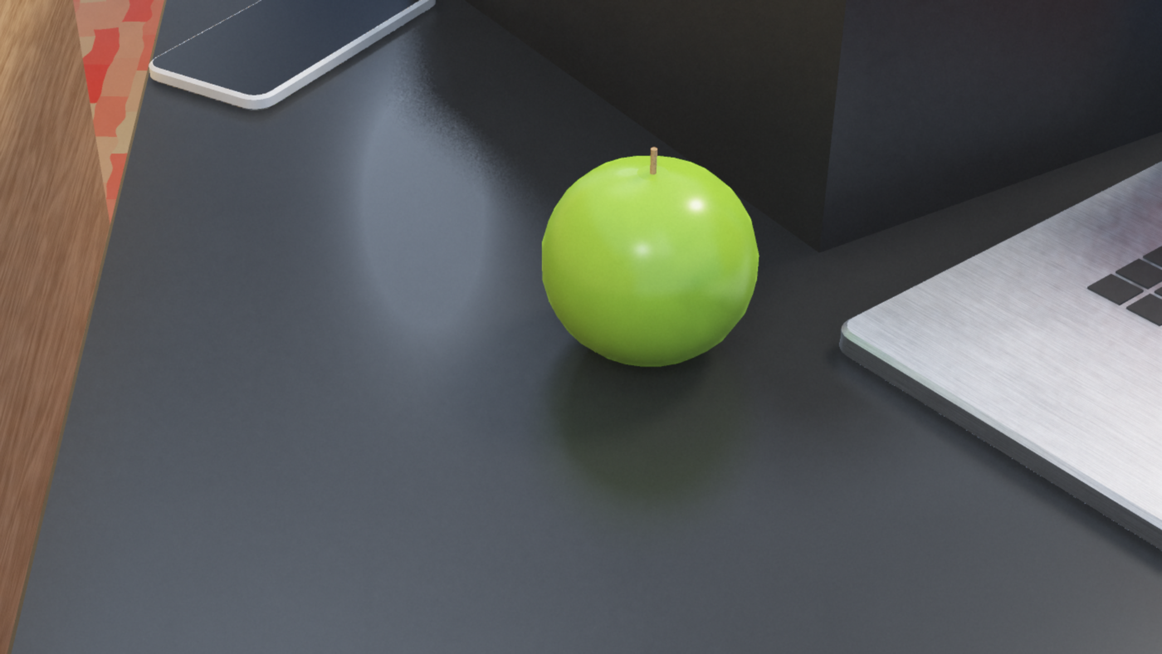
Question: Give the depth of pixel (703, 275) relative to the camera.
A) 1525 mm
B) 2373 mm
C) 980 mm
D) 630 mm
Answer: D

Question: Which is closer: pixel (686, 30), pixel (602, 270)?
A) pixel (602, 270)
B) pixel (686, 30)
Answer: A

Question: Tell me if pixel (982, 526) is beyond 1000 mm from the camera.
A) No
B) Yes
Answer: A

